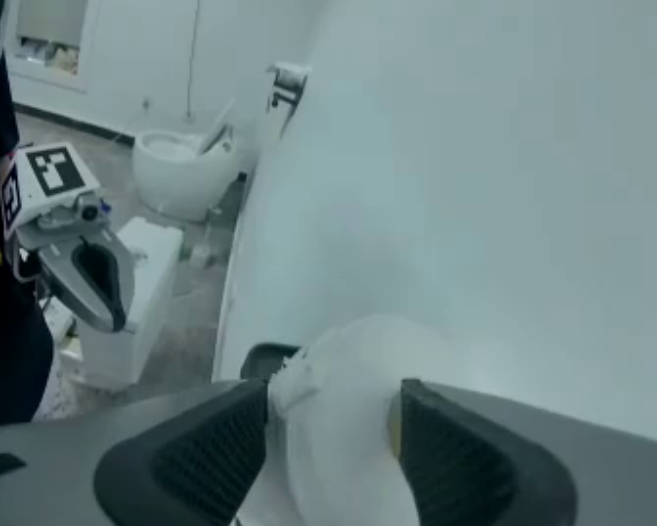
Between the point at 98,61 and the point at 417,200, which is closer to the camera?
the point at 417,200

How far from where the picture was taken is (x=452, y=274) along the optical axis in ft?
0.525

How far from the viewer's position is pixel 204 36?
4.411 ft

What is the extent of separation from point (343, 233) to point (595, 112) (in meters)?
0.254

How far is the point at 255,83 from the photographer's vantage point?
1537 mm

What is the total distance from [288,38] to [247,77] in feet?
1.096

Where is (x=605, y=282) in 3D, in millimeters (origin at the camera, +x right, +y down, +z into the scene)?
(99, 9, 83)

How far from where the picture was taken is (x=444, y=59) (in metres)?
0.209

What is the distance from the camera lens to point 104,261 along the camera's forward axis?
0.852 ft

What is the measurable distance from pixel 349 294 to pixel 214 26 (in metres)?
1.850

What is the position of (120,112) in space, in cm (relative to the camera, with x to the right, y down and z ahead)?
(-136.6, -95.0, 153.9)

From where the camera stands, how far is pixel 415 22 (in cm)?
27.6

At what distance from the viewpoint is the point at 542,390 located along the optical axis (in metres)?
0.097

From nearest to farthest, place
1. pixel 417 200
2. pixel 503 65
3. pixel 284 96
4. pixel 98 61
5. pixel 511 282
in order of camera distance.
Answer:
1. pixel 511 282
2. pixel 503 65
3. pixel 417 200
4. pixel 284 96
5. pixel 98 61

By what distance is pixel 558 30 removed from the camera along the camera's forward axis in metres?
0.107

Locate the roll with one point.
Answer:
(325, 497)

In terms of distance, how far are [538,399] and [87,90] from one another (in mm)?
2402

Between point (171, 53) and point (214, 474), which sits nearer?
point (214, 474)
